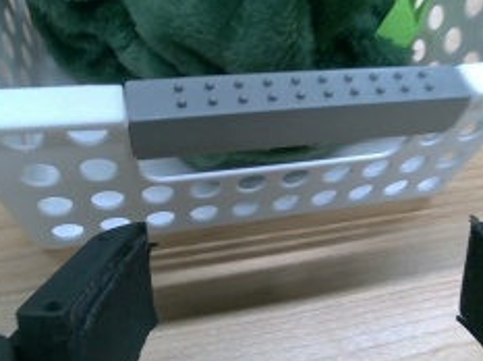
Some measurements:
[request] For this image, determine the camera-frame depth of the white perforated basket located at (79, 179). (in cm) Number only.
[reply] 11.6
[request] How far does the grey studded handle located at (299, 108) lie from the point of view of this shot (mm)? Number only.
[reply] 98
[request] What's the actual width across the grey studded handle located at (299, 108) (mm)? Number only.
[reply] 16
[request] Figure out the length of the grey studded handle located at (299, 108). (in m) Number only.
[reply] 0.079
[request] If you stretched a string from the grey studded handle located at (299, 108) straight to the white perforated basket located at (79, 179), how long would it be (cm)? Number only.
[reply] 6.0
